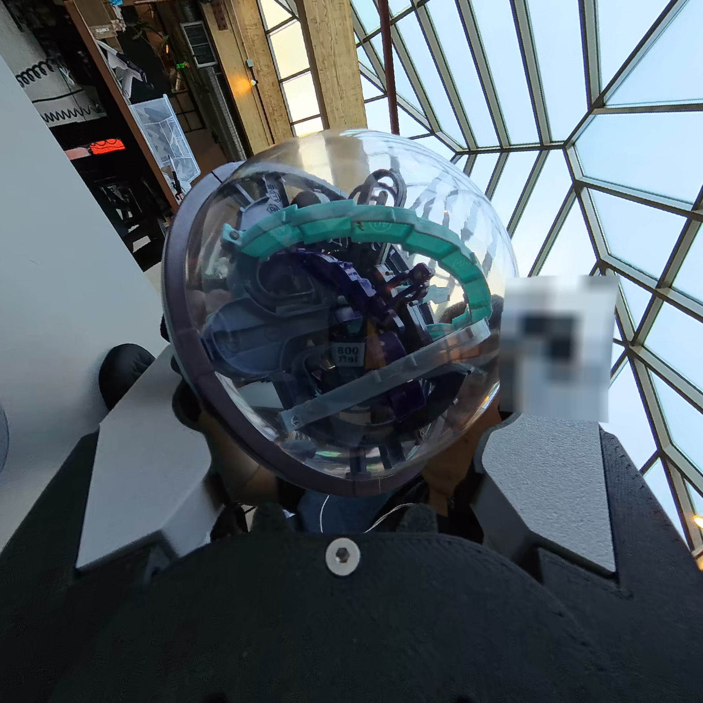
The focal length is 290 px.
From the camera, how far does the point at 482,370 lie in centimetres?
10.6

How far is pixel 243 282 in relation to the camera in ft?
0.310

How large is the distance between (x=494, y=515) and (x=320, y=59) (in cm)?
483.0

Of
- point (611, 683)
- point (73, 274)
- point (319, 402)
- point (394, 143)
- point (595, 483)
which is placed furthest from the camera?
point (73, 274)

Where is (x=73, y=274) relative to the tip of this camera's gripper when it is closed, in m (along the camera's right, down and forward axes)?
(-0.281, -0.063, 0.146)

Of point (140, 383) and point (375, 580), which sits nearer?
point (375, 580)

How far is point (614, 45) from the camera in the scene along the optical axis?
3.259 m

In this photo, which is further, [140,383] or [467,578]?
[140,383]

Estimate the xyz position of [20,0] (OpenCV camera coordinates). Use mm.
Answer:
(-3998, -4237, 3561)

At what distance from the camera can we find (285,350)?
9.6 centimetres

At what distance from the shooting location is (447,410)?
0.105 meters

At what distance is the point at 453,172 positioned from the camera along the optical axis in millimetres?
116

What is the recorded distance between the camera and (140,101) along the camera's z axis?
4.608 ft

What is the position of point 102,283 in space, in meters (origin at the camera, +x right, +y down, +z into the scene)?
(-0.299, -0.081, 0.354)

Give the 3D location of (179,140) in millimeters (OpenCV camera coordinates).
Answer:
(-901, -1105, 1543)

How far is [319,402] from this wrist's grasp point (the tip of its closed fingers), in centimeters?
6.8

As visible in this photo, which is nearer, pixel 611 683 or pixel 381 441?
pixel 611 683

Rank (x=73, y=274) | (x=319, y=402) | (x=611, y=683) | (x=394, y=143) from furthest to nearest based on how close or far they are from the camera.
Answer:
1. (x=73, y=274)
2. (x=394, y=143)
3. (x=319, y=402)
4. (x=611, y=683)

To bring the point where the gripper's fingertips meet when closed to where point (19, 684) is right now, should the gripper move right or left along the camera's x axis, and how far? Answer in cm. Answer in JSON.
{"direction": "left", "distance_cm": 4.6}

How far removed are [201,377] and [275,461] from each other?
0.034 meters

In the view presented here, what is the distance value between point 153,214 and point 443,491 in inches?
69.14

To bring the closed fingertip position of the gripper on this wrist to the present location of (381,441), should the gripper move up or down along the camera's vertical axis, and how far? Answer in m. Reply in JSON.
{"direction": "down", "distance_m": 0.045}

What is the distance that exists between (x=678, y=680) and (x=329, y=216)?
0.117 metres

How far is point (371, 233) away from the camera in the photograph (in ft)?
0.321

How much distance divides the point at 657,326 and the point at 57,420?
5.156 m

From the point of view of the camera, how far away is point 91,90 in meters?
1.183

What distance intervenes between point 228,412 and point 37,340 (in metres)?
0.219
